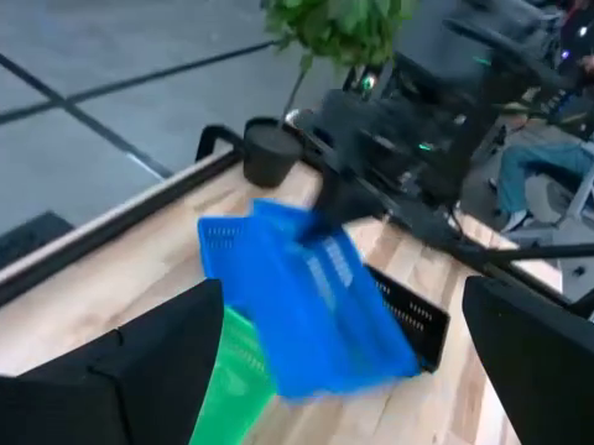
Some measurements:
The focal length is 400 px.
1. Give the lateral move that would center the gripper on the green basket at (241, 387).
left by 9.0 centimetres
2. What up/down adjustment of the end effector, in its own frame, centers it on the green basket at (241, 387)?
down by 29.5 centimetres
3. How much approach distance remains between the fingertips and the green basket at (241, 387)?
approximately 29.5 centimetres
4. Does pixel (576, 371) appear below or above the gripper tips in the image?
below
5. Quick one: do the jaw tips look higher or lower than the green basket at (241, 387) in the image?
higher
